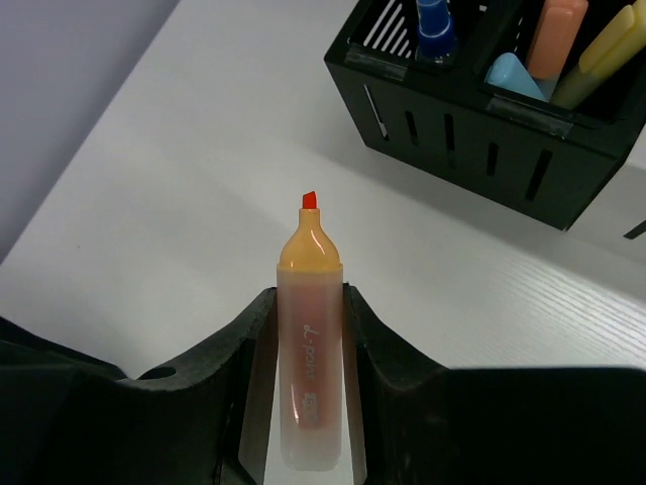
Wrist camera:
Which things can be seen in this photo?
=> A highlighter, black gripper jaws, a black slotted organizer holding colorful pens or markers, and a white surface.
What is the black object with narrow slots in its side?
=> A desk organizer or basket
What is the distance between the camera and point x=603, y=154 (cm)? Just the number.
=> 20.2
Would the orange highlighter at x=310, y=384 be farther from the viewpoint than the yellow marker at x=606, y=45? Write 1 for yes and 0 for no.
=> 0
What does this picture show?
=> A black gripper holds an uncapped highlighter above a white surface, near a black container of colorful stationery.
